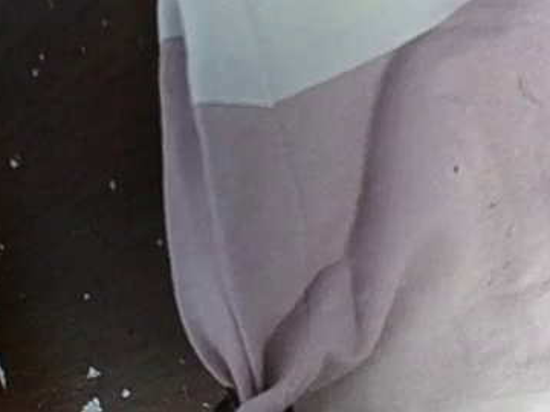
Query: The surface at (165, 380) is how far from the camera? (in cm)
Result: approx. 14.0 centimeters
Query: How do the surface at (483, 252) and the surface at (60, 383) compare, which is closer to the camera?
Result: the surface at (483, 252)
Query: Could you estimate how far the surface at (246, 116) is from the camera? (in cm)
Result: approx. 11.9 centimeters
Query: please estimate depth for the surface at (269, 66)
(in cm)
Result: approx. 11.8 centimeters
